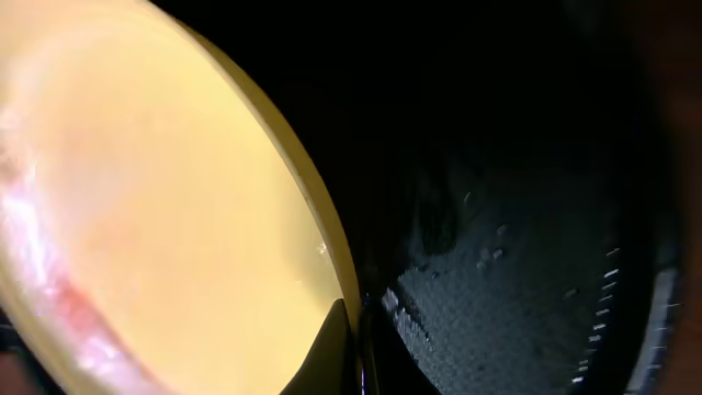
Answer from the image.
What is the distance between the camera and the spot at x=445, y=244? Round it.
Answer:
18 centimeters
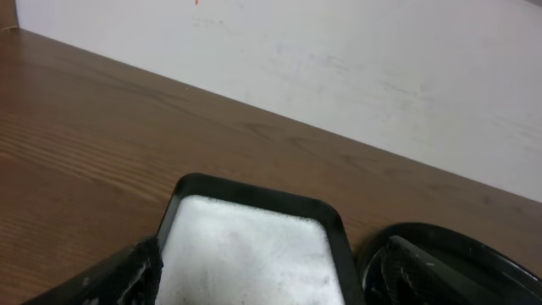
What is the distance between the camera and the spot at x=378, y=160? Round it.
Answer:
58 centimeters
